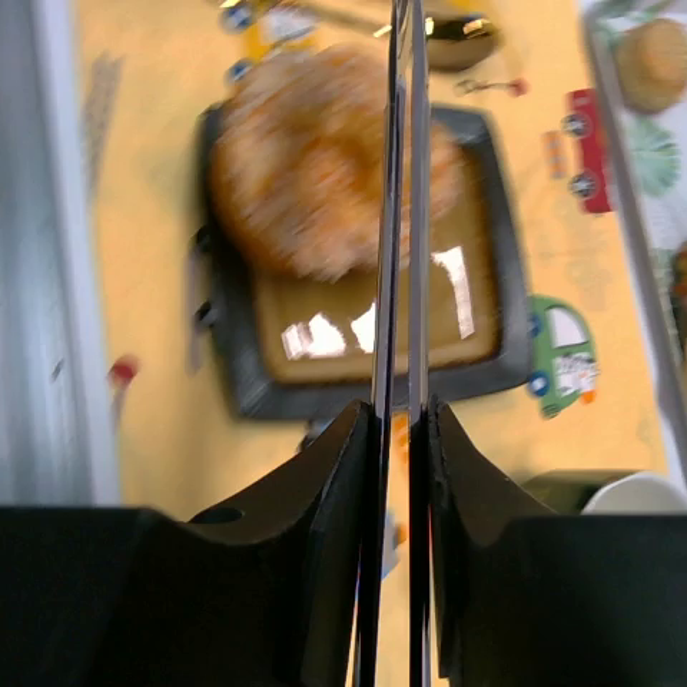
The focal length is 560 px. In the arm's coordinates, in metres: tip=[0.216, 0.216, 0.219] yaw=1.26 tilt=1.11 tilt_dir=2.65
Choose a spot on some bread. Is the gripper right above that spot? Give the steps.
Bread: pixel (657, 53)
Where the gripper would land: (303, 439)
Gap right in the picture ~ 0.245 m
Gap up in the picture ~ 0.292 m
Picture right, in the arm's axes = (cos(yaw), sin(yaw)) = (cos(1.26), sin(1.26)) = (0.306, 0.952)
Picture up, in the arm's axes = (-sin(yaw), cos(yaw)) = (-0.952, 0.306)
Move = gap right * picture right + gap up * picture up = 0.245 * (0.306, 0.952) + 0.292 * (-0.952, 0.306) = (-0.203, 0.323) m
Target = tip + move = (0.216, 0.216) + (-0.203, 0.323) = (0.013, 0.539) m
Length of the move = sqrt((-0.203)**2 + 0.323**2) = 0.381 m
Lined up (within 0.02 m)? 0.381 >= 0.02, so no
